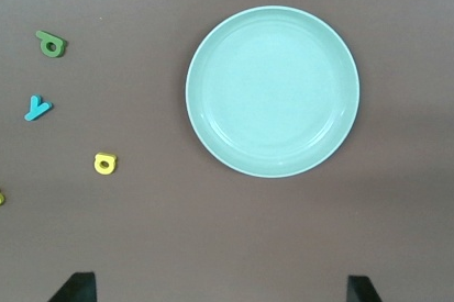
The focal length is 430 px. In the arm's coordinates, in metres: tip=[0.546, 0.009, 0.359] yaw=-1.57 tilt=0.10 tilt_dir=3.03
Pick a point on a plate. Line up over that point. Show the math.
Plate: at (270, 92)
Spot straight below the gripper: (244, 116)
Error right in the image ~ 0.032 m
Error up in the image ~ 0.029 m
Image right, in the arm's axes = (cos(yaw), sin(yaw)) = (cos(-1.57), sin(-1.57)) = (0.001, -1.000)
Image up, in the arm's axes = (-sin(yaw), cos(yaw)) = (1.000, 0.001)
Move = error right * image right + error up * image up = 0.032 * (0.001, -1.000) + 0.029 * (1.000, 0.001) = (0.029, -0.032) m
Goal = tip + move = (0.546, 0.009) + (0.029, -0.032) = (0.575, -0.023) m
Length of the move = sqrt(0.029**2 + (-0.032)**2) = 0.043 m
Lined up before the move (within 0.02 m)? 0.043 >= 0.02, so no
